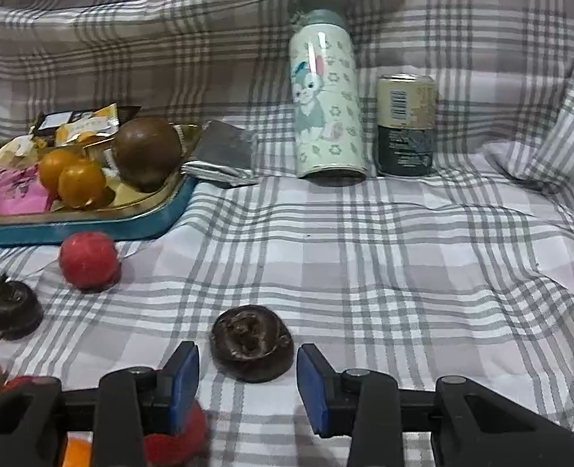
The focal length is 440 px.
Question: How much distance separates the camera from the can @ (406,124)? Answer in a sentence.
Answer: The distance from the camera to the can @ (406,124) comes out to 0.376 m.

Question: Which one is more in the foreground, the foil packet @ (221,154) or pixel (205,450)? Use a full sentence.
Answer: In the comparison between the foil packet @ (221,154) and pixel (205,450), the closer to the camera is pixel (205,450).

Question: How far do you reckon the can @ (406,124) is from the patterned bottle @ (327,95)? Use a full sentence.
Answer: The direct distance between the can @ (406,124) and the patterned bottle @ (327,95) works out to 0.075 m.

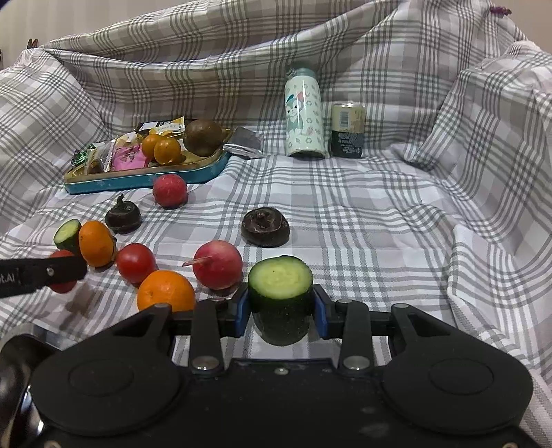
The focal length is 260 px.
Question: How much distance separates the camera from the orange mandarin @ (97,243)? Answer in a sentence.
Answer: The distance from the camera to the orange mandarin @ (97,243) comes out to 0.183 m.

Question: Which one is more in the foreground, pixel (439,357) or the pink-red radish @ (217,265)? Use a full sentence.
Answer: In the comparison between pixel (439,357) and the pink-red radish @ (217,265), the closer to the camera is pixel (439,357).

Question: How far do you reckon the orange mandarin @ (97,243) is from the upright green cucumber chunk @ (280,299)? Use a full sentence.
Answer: The direct distance between the orange mandarin @ (97,243) and the upright green cucumber chunk @ (280,299) works out to 0.177 m.

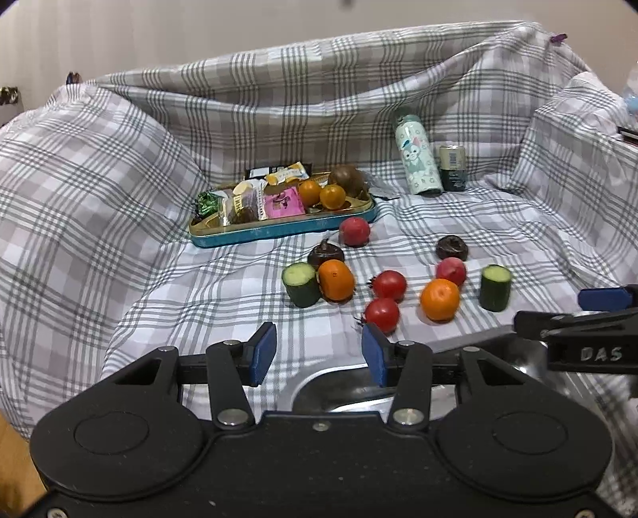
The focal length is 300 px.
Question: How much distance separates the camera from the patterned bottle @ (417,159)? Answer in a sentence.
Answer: The distance from the camera to the patterned bottle @ (417,159) comes out to 0.516 m.

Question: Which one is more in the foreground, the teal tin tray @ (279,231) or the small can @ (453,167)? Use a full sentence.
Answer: In the comparison between the teal tin tray @ (279,231) and the small can @ (453,167), the closer to the camera is the teal tin tray.

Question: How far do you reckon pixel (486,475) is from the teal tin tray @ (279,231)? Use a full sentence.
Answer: The direct distance between pixel (486,475) and the teal tin tray @ (279,231) works out to 0.415 m.

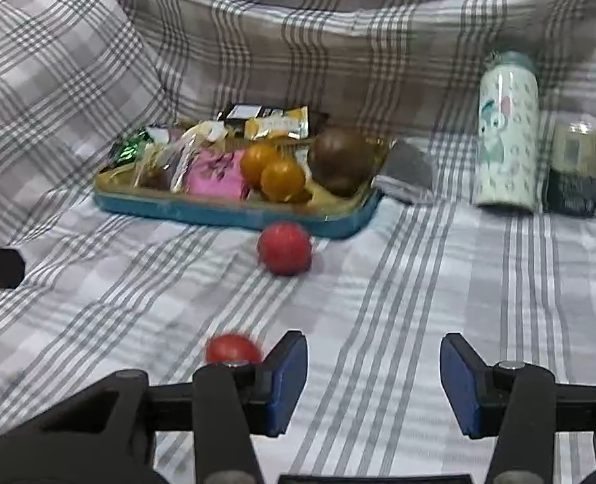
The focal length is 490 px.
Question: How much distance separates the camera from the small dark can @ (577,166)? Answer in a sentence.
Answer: The distance from the camera to the small dark can @ (577,166) comes out to 0.412 m.

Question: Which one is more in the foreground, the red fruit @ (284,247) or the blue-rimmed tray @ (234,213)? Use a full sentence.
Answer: In the comparison between the red fruit @ (284,247) and the blue-rimmed tray @ (234,213), the closer to the camera is the red fruit.

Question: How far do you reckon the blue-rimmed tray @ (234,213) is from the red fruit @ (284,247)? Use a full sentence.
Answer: The direct distance between the blue-rimmed tray @ (234,213) and the red fruit @ (284,247) works out to 0.087 m.

